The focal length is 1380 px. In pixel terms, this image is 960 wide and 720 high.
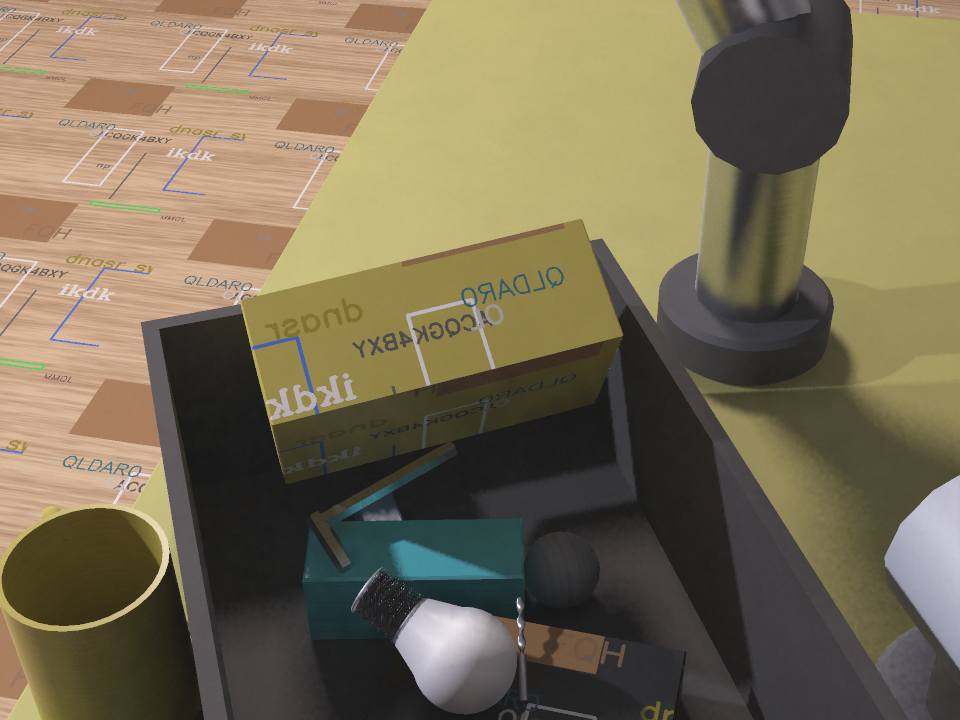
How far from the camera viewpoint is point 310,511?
2.581 ft

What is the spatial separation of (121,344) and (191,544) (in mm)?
1385

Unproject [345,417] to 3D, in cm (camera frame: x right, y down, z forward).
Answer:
(-6.2, 2.6, 63.7)

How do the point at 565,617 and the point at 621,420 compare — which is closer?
the point at 565,617

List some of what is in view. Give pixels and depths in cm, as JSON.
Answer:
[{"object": "mug", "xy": [93, 585], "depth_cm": 68.4}]

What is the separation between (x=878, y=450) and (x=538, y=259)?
0.937 feet

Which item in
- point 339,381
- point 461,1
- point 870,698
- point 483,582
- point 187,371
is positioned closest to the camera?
point 870,698

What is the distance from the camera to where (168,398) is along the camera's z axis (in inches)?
27.00

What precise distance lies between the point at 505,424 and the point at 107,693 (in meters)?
0.236

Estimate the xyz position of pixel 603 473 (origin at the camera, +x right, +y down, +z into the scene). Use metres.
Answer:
(0.072, 0.066, 0.806)

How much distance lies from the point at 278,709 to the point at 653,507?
0.229 metres

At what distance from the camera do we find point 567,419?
0.843 metres

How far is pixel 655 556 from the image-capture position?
2.478 ft

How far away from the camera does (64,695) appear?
0.625 m

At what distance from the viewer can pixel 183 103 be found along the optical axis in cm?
247.5

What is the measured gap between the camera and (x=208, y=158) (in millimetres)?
2325

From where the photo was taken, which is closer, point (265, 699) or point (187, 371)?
point (265, 699)

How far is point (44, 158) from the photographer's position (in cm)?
233.5
